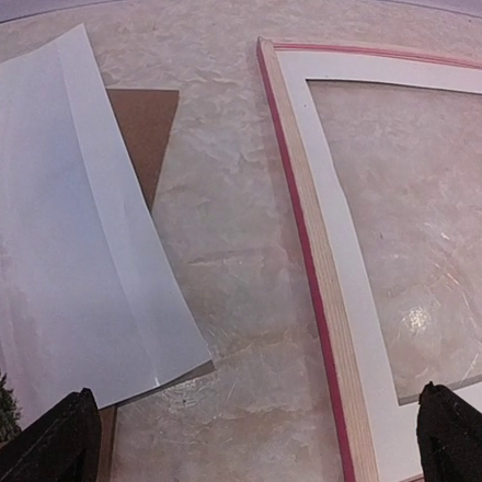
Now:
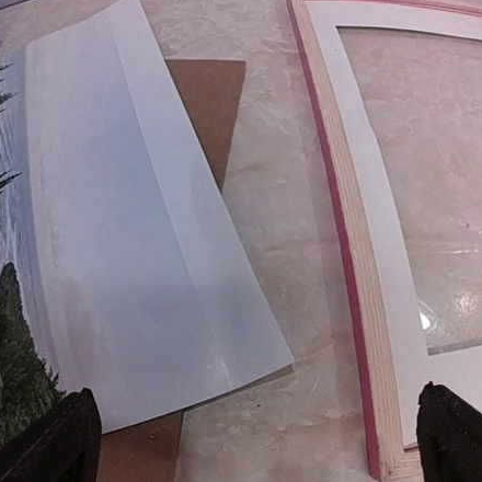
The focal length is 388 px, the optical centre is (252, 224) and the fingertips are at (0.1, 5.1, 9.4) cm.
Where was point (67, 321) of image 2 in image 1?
[13, 327]
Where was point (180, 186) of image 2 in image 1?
[114, 206]
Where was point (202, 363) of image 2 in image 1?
[132, 363]
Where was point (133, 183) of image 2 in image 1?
[73, 204]
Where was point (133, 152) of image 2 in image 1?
[74, 176]
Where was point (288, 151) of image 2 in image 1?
[213, 173]
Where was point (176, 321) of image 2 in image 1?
[109, 326]
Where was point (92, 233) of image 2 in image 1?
[37, 248]
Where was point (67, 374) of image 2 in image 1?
[14, 374]
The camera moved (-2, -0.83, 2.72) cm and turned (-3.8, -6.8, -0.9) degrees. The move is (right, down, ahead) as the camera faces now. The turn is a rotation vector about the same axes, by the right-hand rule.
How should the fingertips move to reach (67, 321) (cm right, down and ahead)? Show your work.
Same point in image 1: (13, 327)
Lens distortion: too large to triangulate
Depth ~ 21.6 cm
Right of the camera ~ -11.4 cm
Down from the camera ~ 6.0 cm
From the fingertips = (right, down, depth) - fingertips = (-11.4, 6.0, 21.6) - (0.1, 5.1, 9.4) = (-11.5, 0.9, 12.2) cm
Between the fingers? no
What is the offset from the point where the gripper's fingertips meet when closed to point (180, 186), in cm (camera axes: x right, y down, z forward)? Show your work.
Same point in image 1: (114, 206)
Lens distortion: too large to triangulate
Depth ~ 26.0 cm
Right of the camera = (x - centre x) * depth / focal length = (180 - 252) * 26.0 / 388 = -4.8 cm
Down from the camera = (y - centre y) * depth / focal length = (186 - 224) * 26.0 / 388 = -2.5 cm
From the fingertips = (right, down, depth) - fingertips = (-4.8, -2.5, 26.0) - (0.1, 5.1, 9.4) = (-4.9, -7.6, 16.6) cm
Between the fingers? no
